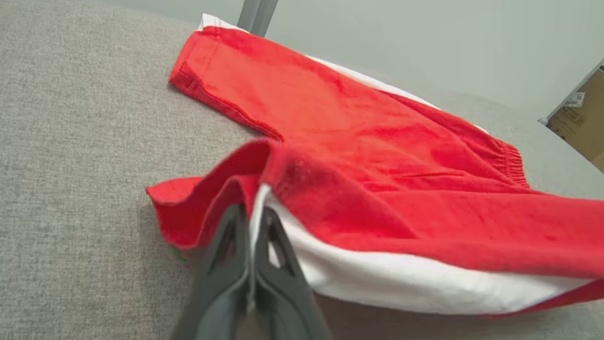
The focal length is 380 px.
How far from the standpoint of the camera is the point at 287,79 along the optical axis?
310 mm

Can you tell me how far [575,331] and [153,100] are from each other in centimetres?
31.1

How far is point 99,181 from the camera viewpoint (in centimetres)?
17.3

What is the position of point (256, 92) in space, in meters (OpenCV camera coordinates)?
(-0.032, -0.055, 0.277)

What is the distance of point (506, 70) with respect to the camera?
3.276ft

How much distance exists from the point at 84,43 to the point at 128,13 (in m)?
0.081

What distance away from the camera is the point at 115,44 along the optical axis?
0.270 m

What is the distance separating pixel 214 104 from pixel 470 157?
0.640 feet

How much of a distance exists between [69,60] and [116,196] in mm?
120

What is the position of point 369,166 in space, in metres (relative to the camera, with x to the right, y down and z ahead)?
(0.044, -0.002, 0.268)

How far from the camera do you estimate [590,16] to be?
3.140 ft

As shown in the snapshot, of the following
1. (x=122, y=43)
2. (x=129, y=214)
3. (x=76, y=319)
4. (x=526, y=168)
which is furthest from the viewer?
(x=526, y=168)

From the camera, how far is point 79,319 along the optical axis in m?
0.128

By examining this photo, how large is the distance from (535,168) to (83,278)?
0.472 meters

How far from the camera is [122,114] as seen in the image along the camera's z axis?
0.705 ft

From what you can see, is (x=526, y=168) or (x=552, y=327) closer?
(x=552, y=327)

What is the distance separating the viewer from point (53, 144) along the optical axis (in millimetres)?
176

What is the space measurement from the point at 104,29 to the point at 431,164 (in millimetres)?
266

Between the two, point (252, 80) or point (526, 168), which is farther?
point (526, 168)

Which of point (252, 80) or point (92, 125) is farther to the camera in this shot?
point (252, 80)

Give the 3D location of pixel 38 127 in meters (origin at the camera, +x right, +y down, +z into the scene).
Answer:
(-0.135, -0.023, 0.180)

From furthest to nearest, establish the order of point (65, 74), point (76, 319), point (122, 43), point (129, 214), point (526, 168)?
point (526, 168) → point (122, 43) → point (65, 74) → point (129, 214) → point (76, 319)

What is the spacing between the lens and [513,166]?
341 mm
